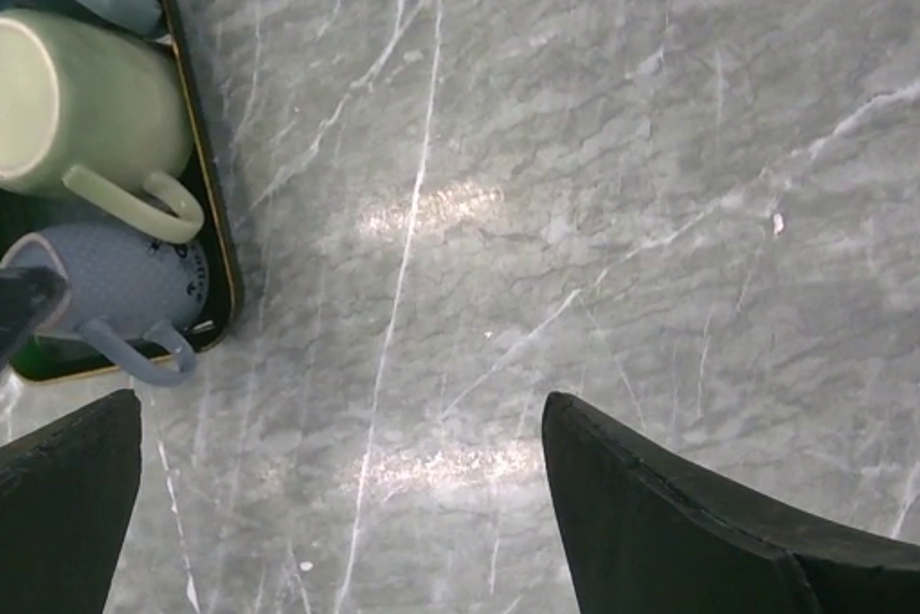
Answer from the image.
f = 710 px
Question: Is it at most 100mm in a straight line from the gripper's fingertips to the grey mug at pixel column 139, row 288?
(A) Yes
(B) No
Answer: (B) No

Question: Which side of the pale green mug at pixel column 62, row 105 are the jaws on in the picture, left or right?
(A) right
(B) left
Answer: (A) right

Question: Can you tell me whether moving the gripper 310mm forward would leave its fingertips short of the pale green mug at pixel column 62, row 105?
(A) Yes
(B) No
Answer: (B) No

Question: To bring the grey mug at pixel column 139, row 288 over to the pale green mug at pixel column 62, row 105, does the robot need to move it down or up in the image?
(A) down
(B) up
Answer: (B) up

